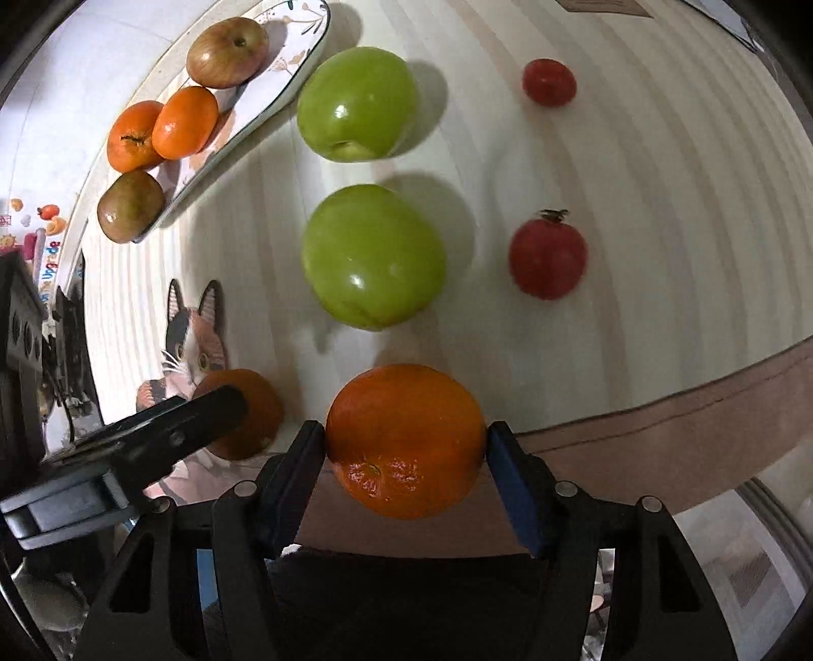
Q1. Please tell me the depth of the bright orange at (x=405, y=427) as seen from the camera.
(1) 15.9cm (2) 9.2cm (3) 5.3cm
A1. 2

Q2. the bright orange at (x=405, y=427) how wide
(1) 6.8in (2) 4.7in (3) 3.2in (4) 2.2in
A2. 4

